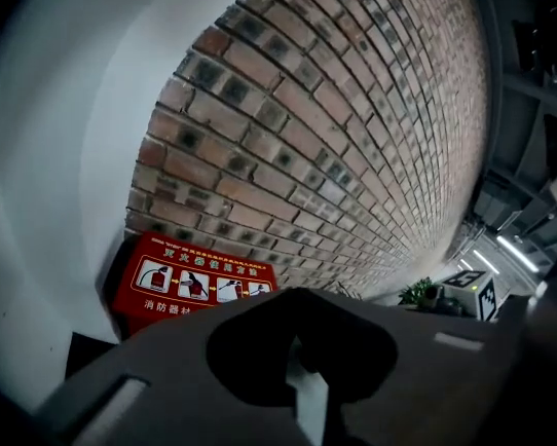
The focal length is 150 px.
> How far away does point 434,161 sit from the point where this was shot (inches)? Just the number.
21.5
> Tell which is farther away: point 279,156 or point 330,203.
point 330,203
> How far back from the lens is point 290,169 (inches)? Just the number.
14.5
> If you measured straight from point 290,169 to point 434,161 with a ruler, what would you get (inches)? Just the number.
32.6
> Tell me how far into the scene point 402,153 sits, measured from the camera. Use inches. Just the number.
17.7
> which of point 287,168 and point 394,286 does the camera see from farther away
point 394,286
> Between point 394,286 and point 402,153, what's the distance (inches)? Just the number.
109.2
